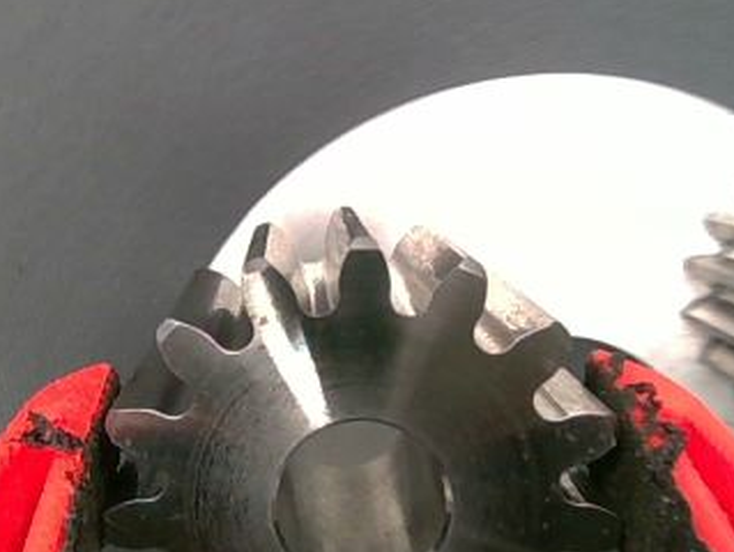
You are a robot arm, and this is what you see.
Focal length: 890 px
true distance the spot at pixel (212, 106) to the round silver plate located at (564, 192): 6.0 cm
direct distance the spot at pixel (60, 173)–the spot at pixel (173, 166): 1.9 cm
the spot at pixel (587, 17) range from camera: 15.1 cm
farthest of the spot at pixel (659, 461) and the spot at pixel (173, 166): the spot at pixel (173, 166)
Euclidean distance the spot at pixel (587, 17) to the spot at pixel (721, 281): 4.8 cm
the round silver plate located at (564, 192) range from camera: 14.8 cm
